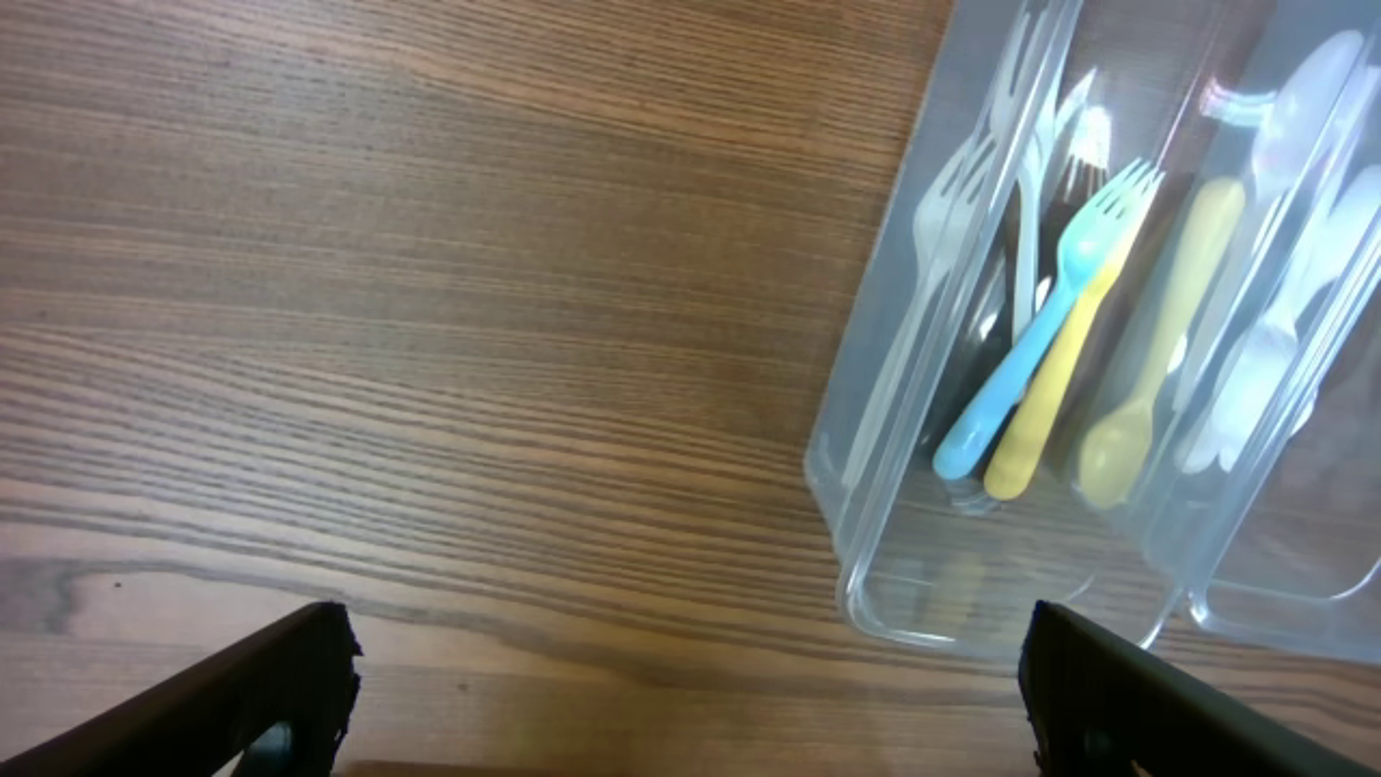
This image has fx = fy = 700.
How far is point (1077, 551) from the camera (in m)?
0.368
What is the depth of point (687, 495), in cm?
33.5
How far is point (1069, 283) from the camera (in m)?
0.318
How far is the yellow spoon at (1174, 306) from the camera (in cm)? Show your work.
Real span ≈ 16.4 cm
Opposite edges: (1092, 503), (1228, 178)
Apparent span = √((1228 − 1092)² + (503 − 178)²) = 352 px
Distance = focal length × real span / apparent span = 700 × 16.4 / 352 = 32.6 cm
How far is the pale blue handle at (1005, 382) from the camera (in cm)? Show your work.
Real span ≈ 10.5 cm
Opposite edges: (944, 476), (1069, 287)
Apparent span = √((1069 − 944)² + (476 − 287)²) = 227 px
Distance = focal length × real span / apparent span = 700 × 10.5 / 227 = 32.4 cm
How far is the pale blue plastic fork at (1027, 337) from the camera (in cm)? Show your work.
Real span ≈ 16.7 cm
Opposite edges: (938, 474), (1143, 160)
Apparent span = √((1143 − 938)² + (474 − 160)²) = 375 px
Distance = focal length × real span / apparent span = 700 × 16.7 / 375 = 31.2 cm
